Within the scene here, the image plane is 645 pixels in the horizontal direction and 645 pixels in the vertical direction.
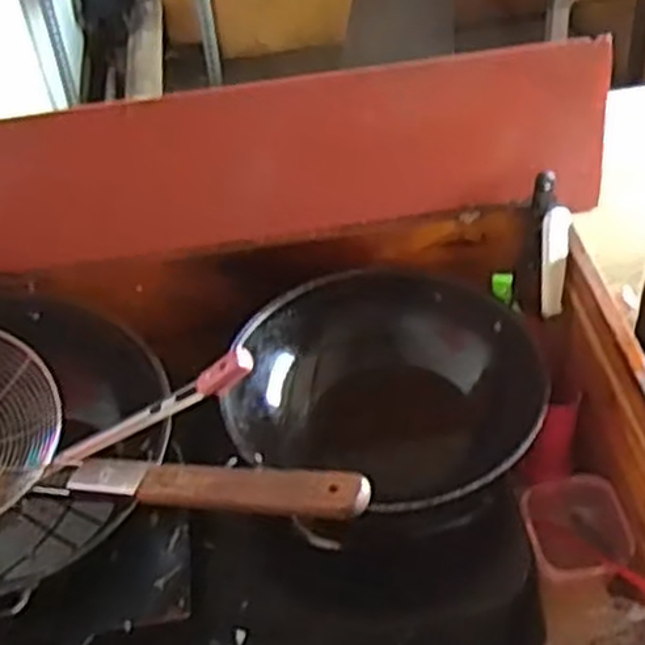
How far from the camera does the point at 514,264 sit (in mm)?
1037

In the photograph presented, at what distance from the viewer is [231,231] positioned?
135.6cm

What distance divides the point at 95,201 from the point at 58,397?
0.43 m

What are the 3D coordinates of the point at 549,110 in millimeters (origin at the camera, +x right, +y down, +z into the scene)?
(261, -243, 1014)

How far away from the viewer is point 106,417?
0.91 m

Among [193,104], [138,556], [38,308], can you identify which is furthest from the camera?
[193,104]

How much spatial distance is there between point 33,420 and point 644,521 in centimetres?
61.6

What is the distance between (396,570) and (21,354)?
444mm

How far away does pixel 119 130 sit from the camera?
122.8 cm

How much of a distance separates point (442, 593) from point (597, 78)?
56.1 cm

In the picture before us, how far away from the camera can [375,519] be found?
917 millimetres

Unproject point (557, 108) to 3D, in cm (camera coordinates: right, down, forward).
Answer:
(26.7, -24.3, 100.3)

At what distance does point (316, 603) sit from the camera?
0.87m

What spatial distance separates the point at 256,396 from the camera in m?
0.94

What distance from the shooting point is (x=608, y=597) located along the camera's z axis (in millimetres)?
915

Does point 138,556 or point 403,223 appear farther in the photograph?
point 403,223

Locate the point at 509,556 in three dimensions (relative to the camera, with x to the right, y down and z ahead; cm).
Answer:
(18.4, 23.0, 88.9)

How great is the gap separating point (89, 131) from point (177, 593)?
65.5cm

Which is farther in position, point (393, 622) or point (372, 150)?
point (372, 150)

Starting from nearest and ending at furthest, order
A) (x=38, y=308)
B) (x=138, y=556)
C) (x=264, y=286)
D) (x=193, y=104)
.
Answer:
(x=138, y=556) < (x=38, y=308) < (x=264, y=286) < (x=193, y=104)

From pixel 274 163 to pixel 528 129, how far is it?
392 mm

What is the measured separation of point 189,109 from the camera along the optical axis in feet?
3.99

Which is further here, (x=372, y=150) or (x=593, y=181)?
(x=372, y=150)
